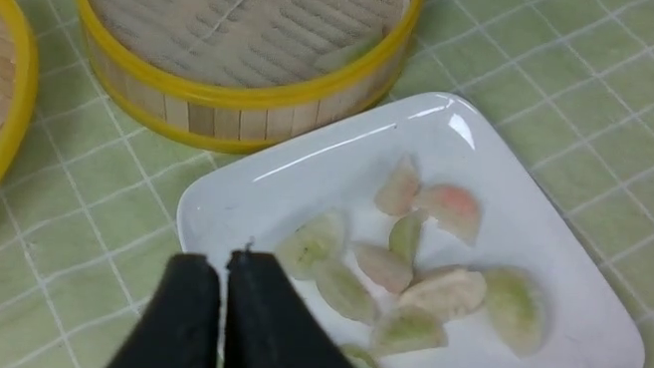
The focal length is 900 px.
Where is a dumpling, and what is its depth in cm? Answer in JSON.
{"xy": [449, 291], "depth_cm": 55.2}
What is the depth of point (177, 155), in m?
0.639
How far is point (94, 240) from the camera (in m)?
0.603
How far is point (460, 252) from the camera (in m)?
0.588
